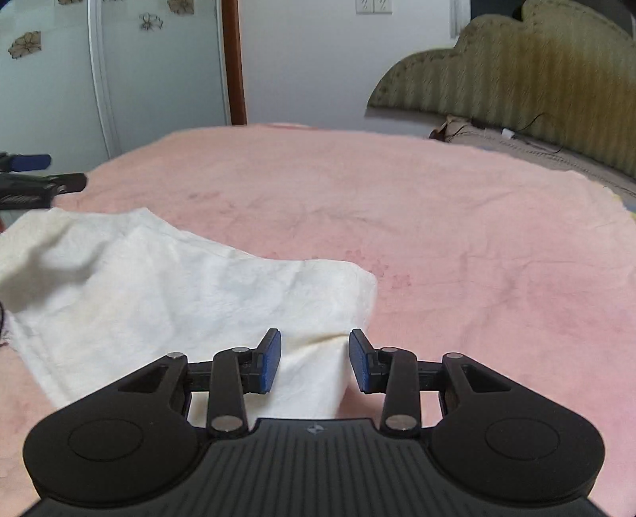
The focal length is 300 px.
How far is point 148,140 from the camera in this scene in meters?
1.033

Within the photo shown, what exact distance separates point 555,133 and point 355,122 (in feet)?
3.303

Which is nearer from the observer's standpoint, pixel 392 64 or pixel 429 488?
pixel 429 488

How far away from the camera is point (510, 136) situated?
0.945 m

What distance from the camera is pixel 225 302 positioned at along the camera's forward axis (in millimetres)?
186

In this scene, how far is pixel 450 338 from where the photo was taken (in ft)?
0.567

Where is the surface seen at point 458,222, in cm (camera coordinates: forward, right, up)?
(28.6, 15.0, 4.9)

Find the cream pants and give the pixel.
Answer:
[179,294]

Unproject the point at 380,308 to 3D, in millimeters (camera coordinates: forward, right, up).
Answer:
(195, 43, -27)

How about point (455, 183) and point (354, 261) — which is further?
point (455, 183)

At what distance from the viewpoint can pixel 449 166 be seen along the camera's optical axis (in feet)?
1.437

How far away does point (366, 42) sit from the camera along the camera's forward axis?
1088 mm

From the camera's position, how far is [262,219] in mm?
312

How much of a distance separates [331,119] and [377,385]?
1538 mm

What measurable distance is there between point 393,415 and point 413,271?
0.586 feet

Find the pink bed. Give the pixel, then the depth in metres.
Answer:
[437, 222], 0.286 metres

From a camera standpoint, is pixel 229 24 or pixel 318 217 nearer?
pixel 318 217

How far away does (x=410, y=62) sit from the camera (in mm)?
1050

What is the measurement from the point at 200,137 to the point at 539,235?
0.712 meters
